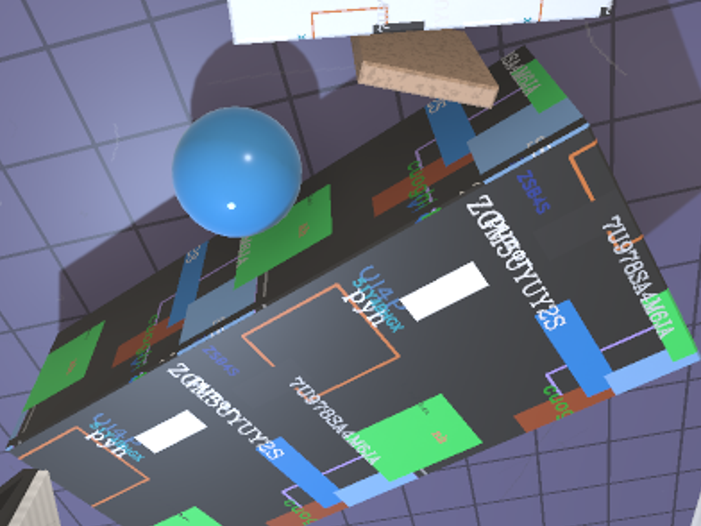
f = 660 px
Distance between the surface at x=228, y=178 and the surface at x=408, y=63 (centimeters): 6 cm
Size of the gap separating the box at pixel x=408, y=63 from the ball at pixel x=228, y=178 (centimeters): 3 cm
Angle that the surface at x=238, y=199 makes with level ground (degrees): 8 deg
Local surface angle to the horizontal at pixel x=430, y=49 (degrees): 90 deg
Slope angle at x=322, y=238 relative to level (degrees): 90 deg
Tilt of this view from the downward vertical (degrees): 36 deg
